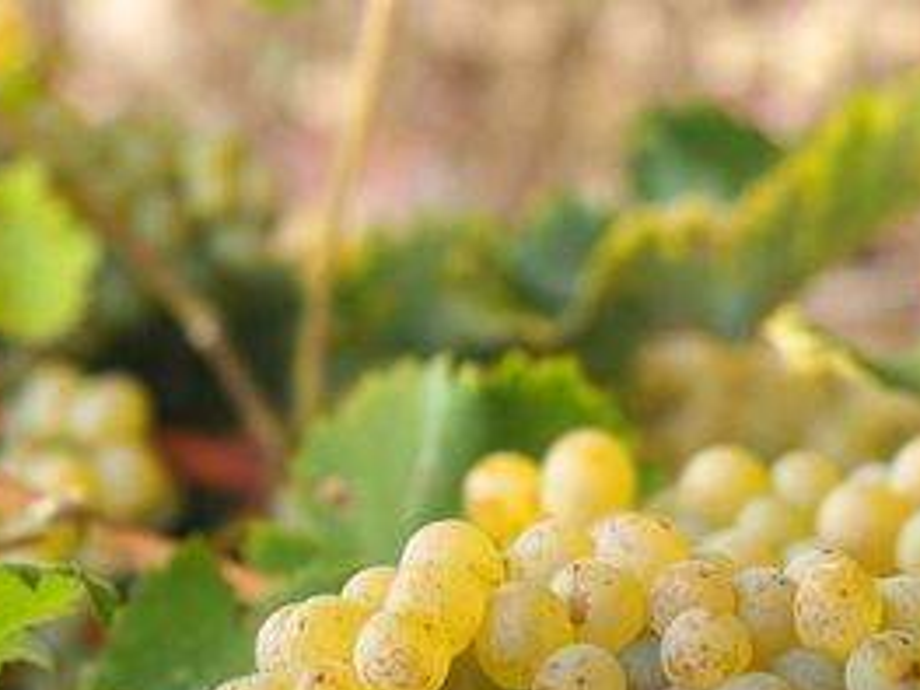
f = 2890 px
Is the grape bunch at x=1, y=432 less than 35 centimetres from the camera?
no
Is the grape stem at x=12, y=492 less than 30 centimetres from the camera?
no
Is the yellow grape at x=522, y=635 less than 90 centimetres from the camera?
yes
